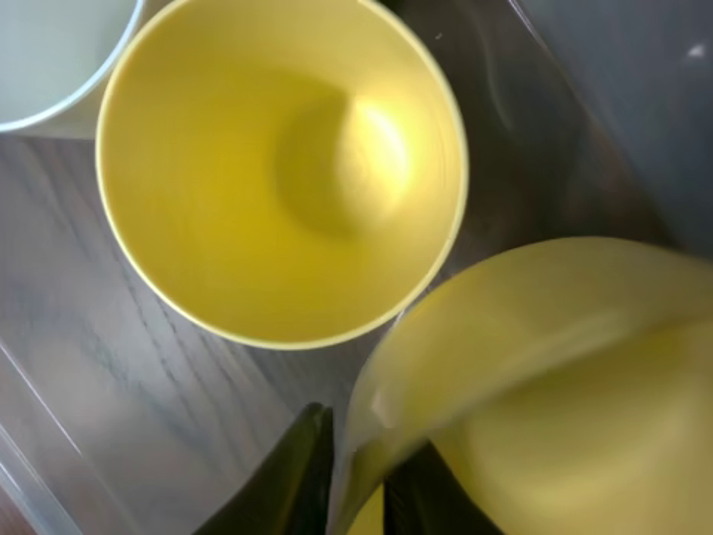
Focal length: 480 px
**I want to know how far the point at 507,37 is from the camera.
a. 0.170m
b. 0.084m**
a

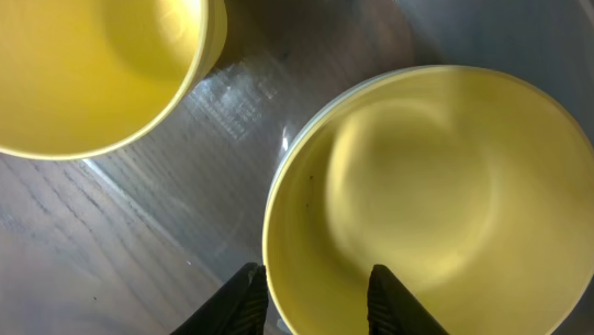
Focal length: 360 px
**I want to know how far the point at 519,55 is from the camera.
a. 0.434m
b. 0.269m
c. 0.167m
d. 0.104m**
c

